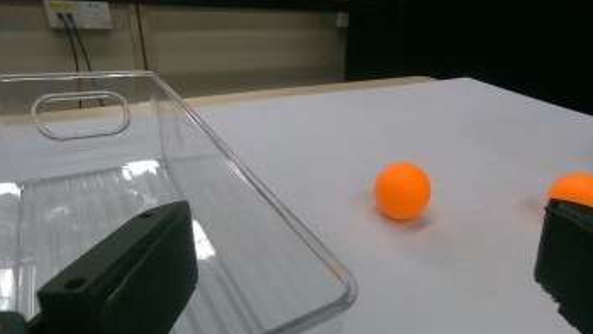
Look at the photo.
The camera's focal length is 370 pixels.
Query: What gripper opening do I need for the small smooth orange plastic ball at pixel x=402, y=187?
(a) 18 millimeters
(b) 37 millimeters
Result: (b)
